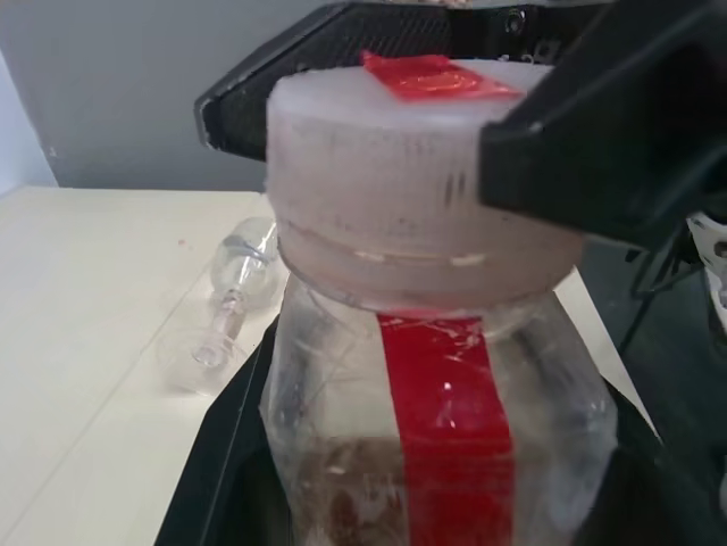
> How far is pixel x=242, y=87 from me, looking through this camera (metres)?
0.071 m
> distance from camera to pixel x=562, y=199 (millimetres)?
65 mm
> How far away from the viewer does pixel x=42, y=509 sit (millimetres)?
272 mm
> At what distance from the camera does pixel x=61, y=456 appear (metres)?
0.302 m
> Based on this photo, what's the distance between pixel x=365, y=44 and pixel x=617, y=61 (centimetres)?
4.1 cm
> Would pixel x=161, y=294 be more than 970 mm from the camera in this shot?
no
